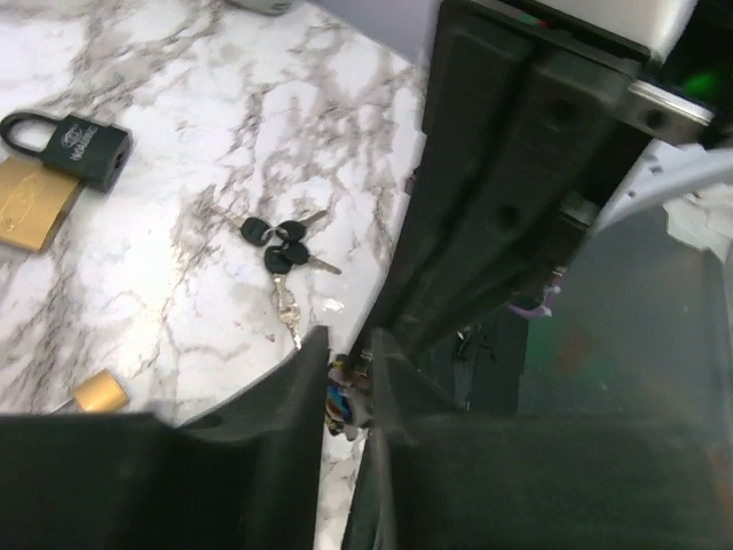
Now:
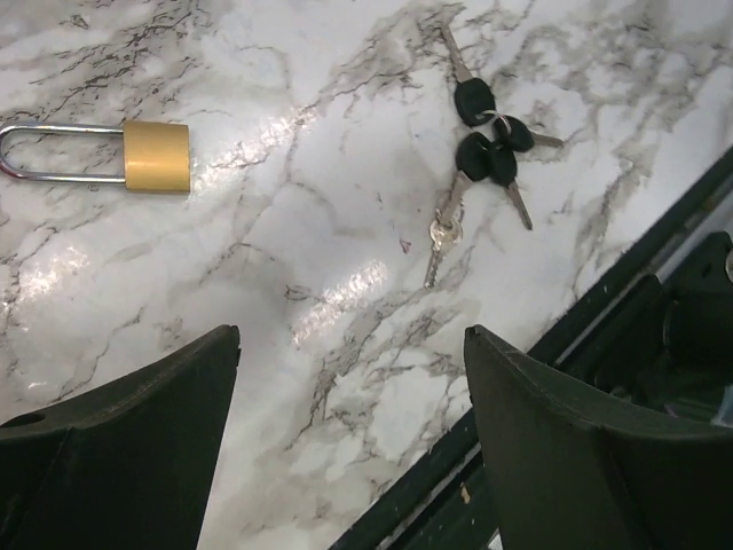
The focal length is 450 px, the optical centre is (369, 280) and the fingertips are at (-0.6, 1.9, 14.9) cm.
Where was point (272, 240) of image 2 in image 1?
[192, 391]
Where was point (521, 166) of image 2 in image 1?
[309, 243]
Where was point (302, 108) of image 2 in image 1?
[161, 310]
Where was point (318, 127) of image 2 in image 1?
[177, 313]
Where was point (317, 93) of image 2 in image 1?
[163, 295]
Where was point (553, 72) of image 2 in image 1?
[293, 177]
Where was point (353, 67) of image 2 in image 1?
[174, 266]
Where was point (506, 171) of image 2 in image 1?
[301, 254]
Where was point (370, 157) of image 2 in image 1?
[217, 306]
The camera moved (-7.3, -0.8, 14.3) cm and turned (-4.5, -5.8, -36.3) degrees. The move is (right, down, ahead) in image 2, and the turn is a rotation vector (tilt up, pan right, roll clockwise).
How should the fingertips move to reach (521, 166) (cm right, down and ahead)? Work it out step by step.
Match in image 1: (309, 243)
Lens distortion: small
Corrected for the turn = (309, 243) rotated by (4.5, 5.8, 36.3) degrees = (396, 195)
Shift in x = 396 − 521 = -125 px
Pixels from centre = 396 − 369 = 27 px
Depth = (focal length × move right − pixels from centre × move ahead) / shift = (450 × (-7.3) − 27 × 14.3) / (-125) = (-3285 − 386.1) / (-125) = -3671.1 / (-125) = 29.4 cm
Right of the camera = (x − centre x) × depth / focal length = (521 − 369) × 29.4 / 450 = 9.9 cm
Down from the camera = (y − centre y) × depth / focal length = (166 − 280) × 29.4 / 450 = -7.4 cm
From the fingertips = (right, down, depth) − fingertips = (9.9, -7.4, 29.4) − (-0.6, 1.9, 14.9) = (10.5, -9.3, 14.5) cm
Between the fingers? no
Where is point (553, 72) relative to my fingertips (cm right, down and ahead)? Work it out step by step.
Match in image 1: (293, 177)
Lens distortion: small
Corrected for the turn = (293, 177) rotated by (4.5, 5.8, 36.3) degrees = (423, 130)
Shift in x = 423 − 553 = -130 px
Pixels from centre = 423 − 369 = 54 px
Depth = (focal length × move right − pixels from centre × move ahead) / shift = (450 × (-7.3) − 54 × 14.3) / (-130) = (-3285 − 772.2) / (-130) = -4057.2 / (-130) = 31.2 cm
Right of the camera ≈ 12.9 cm
Down from the camera ≈ -14.6 cm
From the fingertips = (right, down, depth) − fingertips = (12.9, -14.6, 31.2) − (-0.6, 1.9, 14.9) = (13.5, -16.5, 16.3) cm
Between the fingers? no
